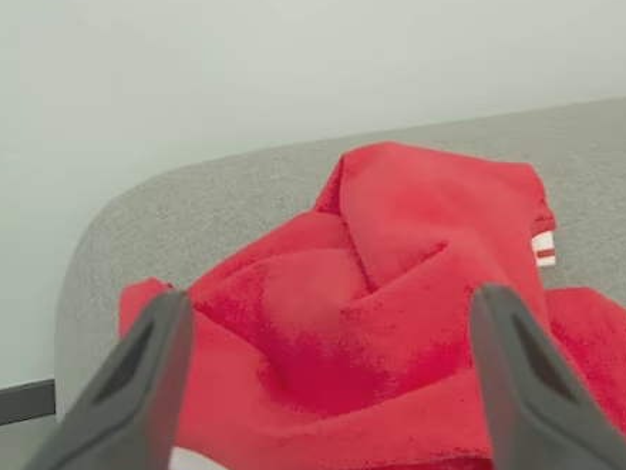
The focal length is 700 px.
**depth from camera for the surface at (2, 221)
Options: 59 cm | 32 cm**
59 cm

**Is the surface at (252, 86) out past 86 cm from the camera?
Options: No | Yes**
No

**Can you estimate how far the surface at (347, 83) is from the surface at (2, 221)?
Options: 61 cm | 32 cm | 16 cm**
32 cm

